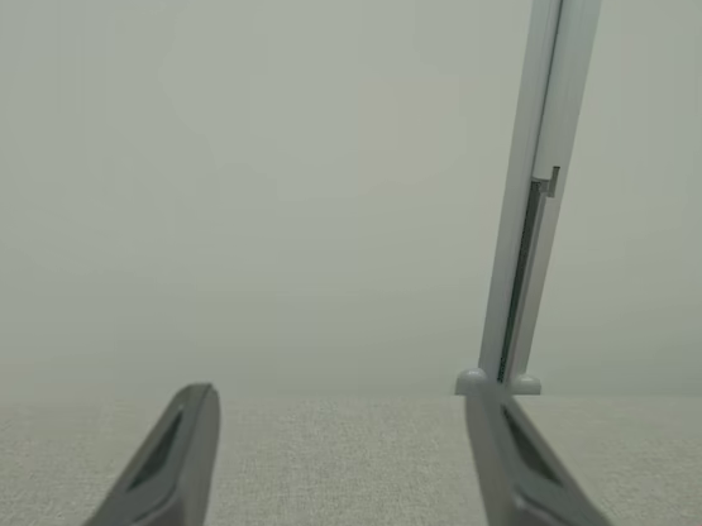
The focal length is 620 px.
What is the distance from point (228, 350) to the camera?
780 millimetres

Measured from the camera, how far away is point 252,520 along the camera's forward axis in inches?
12.60

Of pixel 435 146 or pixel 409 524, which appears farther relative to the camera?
pixel 435 146

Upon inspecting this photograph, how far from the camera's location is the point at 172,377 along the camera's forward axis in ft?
2.572

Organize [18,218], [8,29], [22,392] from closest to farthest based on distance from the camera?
[8,29] < [18,218] < [22,392]

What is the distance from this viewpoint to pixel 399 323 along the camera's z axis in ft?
2.574

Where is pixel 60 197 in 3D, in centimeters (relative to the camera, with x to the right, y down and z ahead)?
(-32.6, -7.2, 71.2)

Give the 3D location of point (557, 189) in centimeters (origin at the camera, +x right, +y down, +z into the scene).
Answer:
(23.9, -8.5, 73.1)

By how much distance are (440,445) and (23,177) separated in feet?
1.845

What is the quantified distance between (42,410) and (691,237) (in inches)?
28.58

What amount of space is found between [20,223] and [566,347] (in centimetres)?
67.8

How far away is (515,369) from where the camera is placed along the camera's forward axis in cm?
80.2

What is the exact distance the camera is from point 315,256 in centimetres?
75.1

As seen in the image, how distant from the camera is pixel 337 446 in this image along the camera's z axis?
0.397 m

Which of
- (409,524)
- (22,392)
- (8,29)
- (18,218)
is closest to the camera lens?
(409,524)

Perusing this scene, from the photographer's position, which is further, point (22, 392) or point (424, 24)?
point (22, 392)

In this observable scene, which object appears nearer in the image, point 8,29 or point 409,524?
point 409,524

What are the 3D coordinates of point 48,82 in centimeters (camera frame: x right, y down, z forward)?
(-31.6, -18.7, 67.8)

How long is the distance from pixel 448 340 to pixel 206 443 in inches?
28.47

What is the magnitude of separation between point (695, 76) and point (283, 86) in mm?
448

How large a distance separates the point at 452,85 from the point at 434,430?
0.420m

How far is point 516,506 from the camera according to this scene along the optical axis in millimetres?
77

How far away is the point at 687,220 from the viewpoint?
2.449 ft
